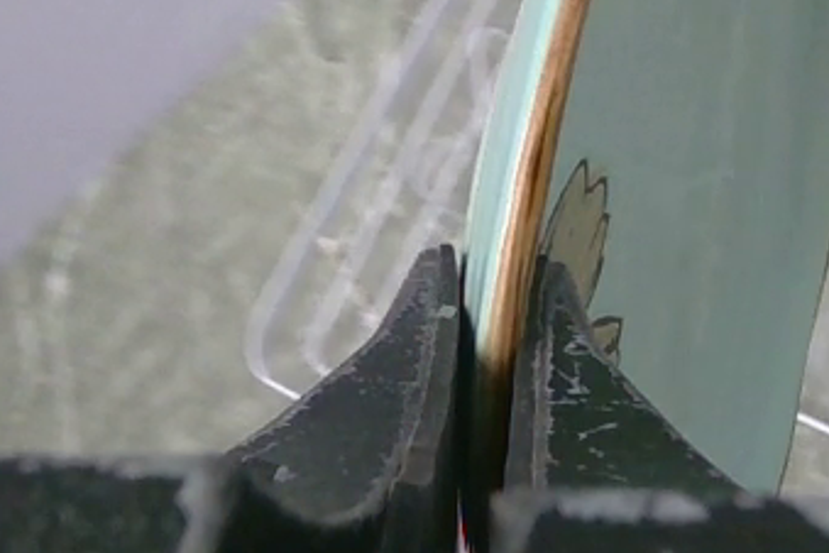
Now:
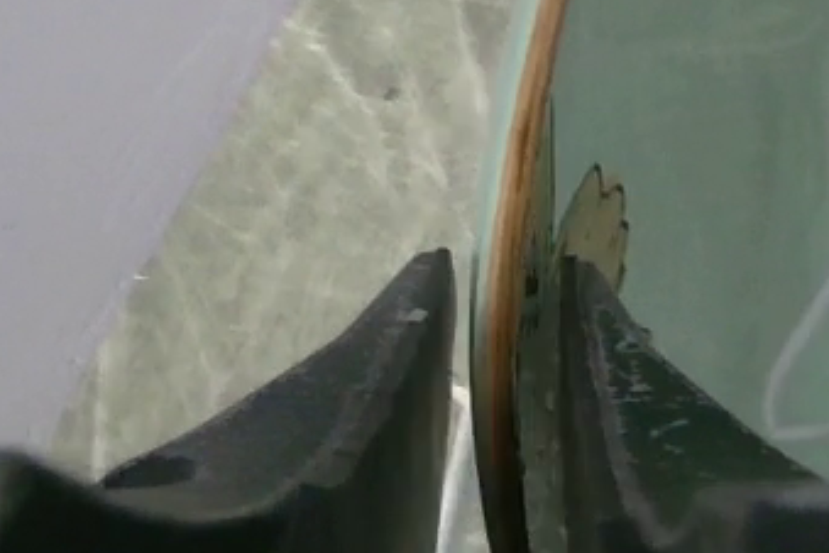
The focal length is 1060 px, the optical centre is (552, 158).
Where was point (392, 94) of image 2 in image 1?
[335, 59]
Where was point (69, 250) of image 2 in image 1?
[96, 104]
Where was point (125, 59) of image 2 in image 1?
out of view
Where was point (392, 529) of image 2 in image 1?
on the gripper
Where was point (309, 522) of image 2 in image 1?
on the gripper
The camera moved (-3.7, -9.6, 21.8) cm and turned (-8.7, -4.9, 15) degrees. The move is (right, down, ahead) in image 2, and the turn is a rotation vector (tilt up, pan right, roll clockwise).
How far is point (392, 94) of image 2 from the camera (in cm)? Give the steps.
Same point in image 1: (335, 59)
Lens distortion: small
With the camera's turn undone = (335, 59) rotated by (8.7, 4.9, -15) degrees = (384, -54)
Disparity in y = -54 − 94 = -148 px
Pixels from centre = -54 − 158 = -212 px
Depth = (focal length × move down − pixels from centre × move ahead) / disparity = (1060 × (-9.6) − (-212) × 21.8) / (-148) = (-10176 − (-4621.6)) / (-148) = -5554.4 / (-148) = 37.5 cm
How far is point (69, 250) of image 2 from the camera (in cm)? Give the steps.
Same point in image 1: (96, 104)
Lens distortion: small
With the camera's turn undone = (96, 104) rotated by (8.7, 4.9, -15) degrees = (176, 53)
Disparity in y = 53 − 250 = -197 px
Pixels from centre = 53 − 158 = -105 px
Depth = (focal length × move down − pixels from centre × move ahead) / disparity = (1060 × (-9.6) − (-105) × 21.8) / (-197) = (-10176 − (-2289)) / (-197) = -7887 / (-197) = 40.0 cm
